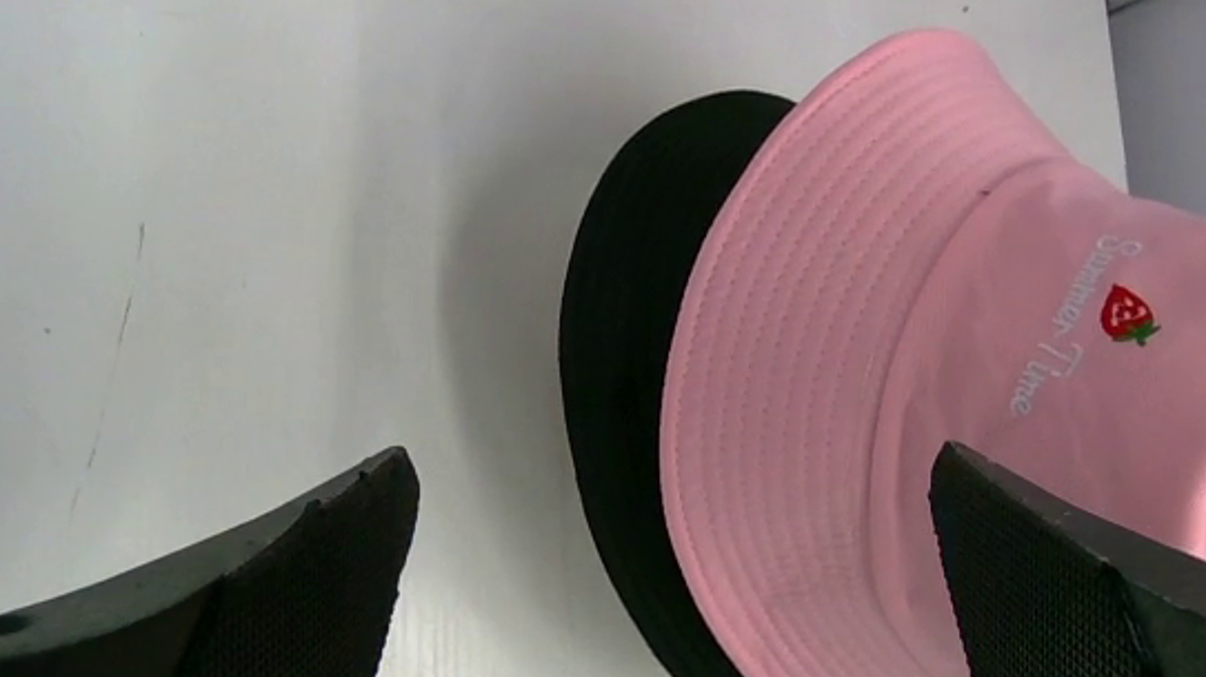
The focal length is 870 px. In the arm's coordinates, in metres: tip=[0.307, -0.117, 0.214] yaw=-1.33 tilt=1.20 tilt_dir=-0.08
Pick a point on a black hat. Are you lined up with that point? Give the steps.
Black hat: pixel (631, 354)
Where the gripper would land, going straight down: (317, 504)
Offset right in the picture ≈ 0.068 m
Offset up in the picture ≈ 0.047 m
Picture right, in the arm's axes = (cos(yaw), sin(yaw)) = (cos(-1.33), sin(-1.33)) = (0.238, -0.971)
Picture up, in the arm's axes = (-sin(yaw), cos(yaw)) = (0.971, 0.238)
Move = offset right × picture right + offset up × picture up = 0.068 × (0.238, -0.971) + 0.047 × (0.971, 0.238) = (0.062, -0.055) m
New position = tip + move = (0.307, -0.117) + (0.062, -0.055) = (0.369, -0.172) m
Distance to move = √(0.062² + (-0.055)²) = 0.083 m
Lined up (within 0.02 m)? 0.083 ≥ 0.02, so no
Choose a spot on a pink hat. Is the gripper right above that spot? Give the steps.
Pink hat: pixel (1007, 376)
Where the gripper would land, going straight down: (317, 504)
Offset right in the picture ≈ 0.111 m
Offset up in the picture ≈ 0.027 m
Picture right, in the arm's axes = (cos(yaw), sin(yaw)) = (cos(-1.33), sin(-1.33)) = (0.238, -0.971)
Picture up, in the arm's axes = (-sin(yaw), cos(yaw)) = (0.971, 0.238)
Move = offset right × picture right + offset up × picture up = 0.111 × (0.238, -0.971) + 0.027 × (0.971, 0.238) = (0.053, -0.101) m
New position = tip + move = (0.307, -0.117) + (0.053, -0.101) = (0.360, -0.218) m
Distance to move = √(0.053² + (-0.101)²) = 0.114 m
Lined up (within 0.02 m)? 0.114 ≥ 0.02, so no
